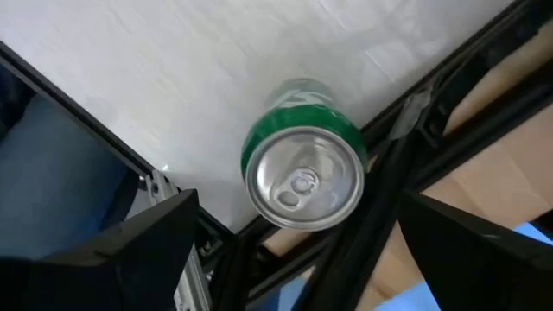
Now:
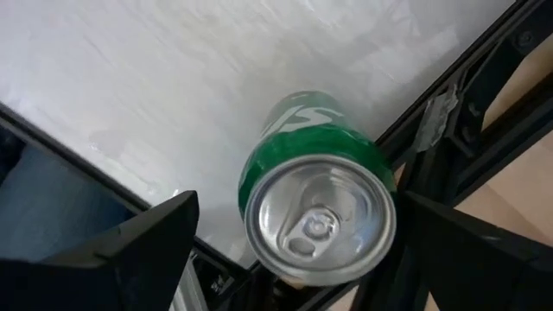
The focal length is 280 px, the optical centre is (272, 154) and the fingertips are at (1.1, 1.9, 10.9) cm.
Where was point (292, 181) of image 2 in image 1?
[285, 147]
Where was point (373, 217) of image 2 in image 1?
[346, 180]
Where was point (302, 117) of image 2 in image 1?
[299, 98]
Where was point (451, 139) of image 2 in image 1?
[420, 131]
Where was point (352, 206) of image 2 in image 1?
[331, 169]
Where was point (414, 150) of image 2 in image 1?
[389, 138]
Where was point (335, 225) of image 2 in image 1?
[316, 183]
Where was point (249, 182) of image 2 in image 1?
[253, 146]
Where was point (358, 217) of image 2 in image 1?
[334, 178]
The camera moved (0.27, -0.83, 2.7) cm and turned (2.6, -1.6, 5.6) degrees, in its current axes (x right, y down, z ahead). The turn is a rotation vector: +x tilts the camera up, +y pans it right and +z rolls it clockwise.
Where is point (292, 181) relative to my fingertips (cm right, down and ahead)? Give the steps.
Same point in image 1: (285, 147)
Lens distortion: small
With the camera's turn undone = (285, 147) rotated by (-2.6, 1.6, -5.6) degrees = (293, 158)
Parallax in y = 158 - 181 = -23 px
Pixels from centre = 158 - 154 = 4 px
Depth = (focal length * move down - pixels from centre * move ahead) / parallax = (280 * (-0.83) - 4 * 2.7) / (-23) = (-232.4 - 10.8) / (-23) = -243.2 / (-23) = 10.6 cm
Right of the camera = (x - centre x) * depth / focal length = (292 - 272) * 10.6 / 280 = 0.8 cm
Down from the camera = (y - centre y) * depth / focal length = (181 - 154) * 10.6 / 280 = 1.0 cm
Offset = (right, down, depth) - fingertips = (0.8, 1.0, 10.6) - (1.1, 1.9, 10.9) = (-0.3, -0.9, -0.3) cm
Between the fingers? yes
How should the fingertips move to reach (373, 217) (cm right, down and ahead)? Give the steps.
Same point in image 1: (346, 180)
Lens distortion: small
With the camera's turn undone = (346, 180) rotated by (-2.6, 1.6, -5.6) degrees = (358, 185)
Parallax in y = 185 - 217 = -32 px
Pixels from centre = 185 - 154 = 31 px
Depth = (focal length * move down - pixels from centre * move ahead) / parallax = (280 * (-0.83) - 31 * 2.7) / (-32) = (-232.4 - 83.7) / (-32) = -316.1 / (-32) = 9.9 cm
Right of the camera = (x - centre x) * depth / focal length = (373 - 272) * 9.9 / 280 = 3.6 cm
Down from the camera = (y - centre y) * depth / focal length = (217 - 154) * 9.9 / 280 = 2.2 cm
Offset = (right, down, depth) - fingertips = (3.6, 2.2, 9.9) - (1.1, 1.9, 10.9) = (2.5, 0.3, -1.0) cm
Between the fingers? maybe
